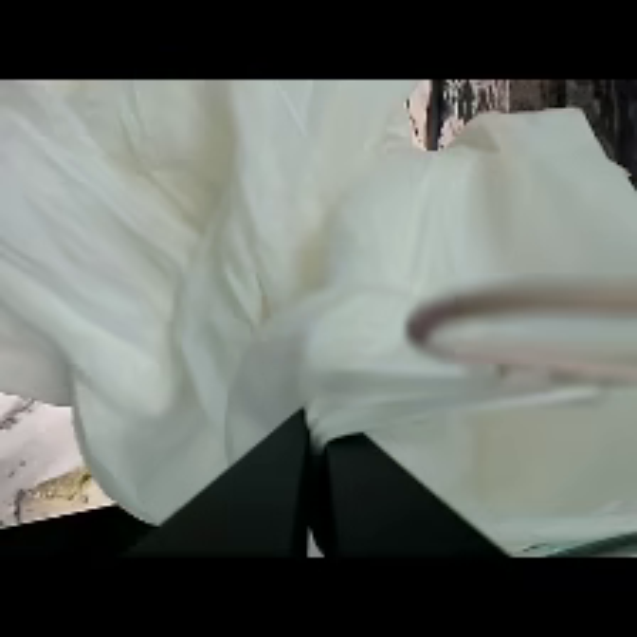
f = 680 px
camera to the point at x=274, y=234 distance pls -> Looks like 0.298m.
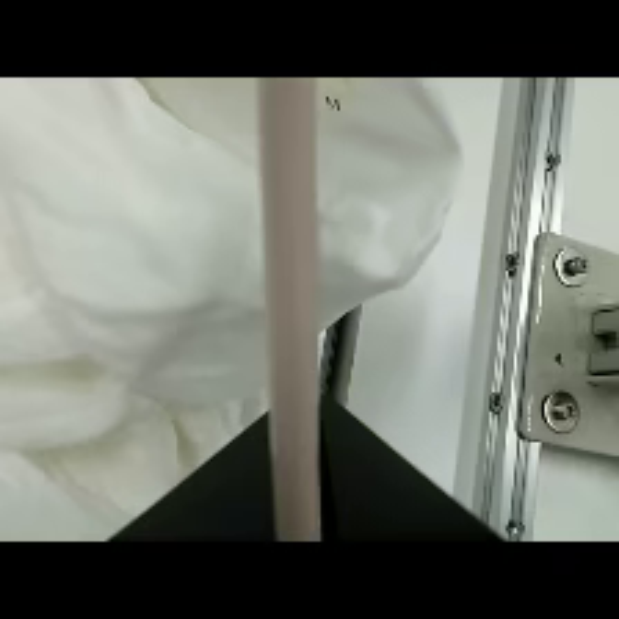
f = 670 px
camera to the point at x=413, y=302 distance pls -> Looks like 0.304m.
